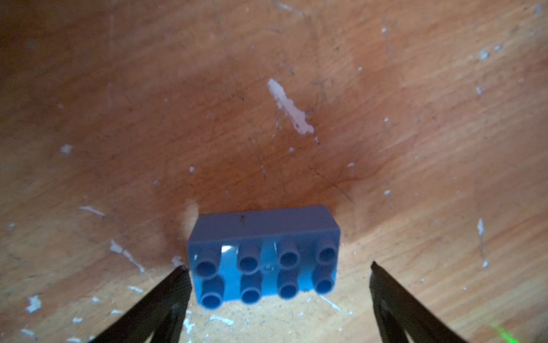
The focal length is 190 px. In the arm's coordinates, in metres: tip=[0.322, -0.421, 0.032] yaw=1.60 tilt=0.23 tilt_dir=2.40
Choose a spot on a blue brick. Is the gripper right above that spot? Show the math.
Blue brick: pixel (257, 254)
Spot straight below the gripper: (277, 274)
Gap right in the picture ≈ -0.009 m
Gap up in the picture ≈ 0.021 m
Picture right, in the arm's axes = (cos(yaw), sin(yaw)) = (cos(1.60), sin(1.60)) = (-0.029, 1.000)
Picture up, in the arm's axes = (-sin(yaw), cos(yaw)) = (-1.000, -0.029)
Move = gap right * picture right + gap up * picture up = -0.009 * (-0.029, 1.000) + 0.021 * (-1.000, -0.029) = (-0.021, -0.010) m
New position = tip + move = (0.322, -0.421) + (-0.021, -0.010) = (0.301, -0.431) m
Distance to move = sqrt((-0.021)^2 + (-0.010)^2) = 0.023 m
Lined up (within 0.02 m)? 0.023 >= 0.02, so no
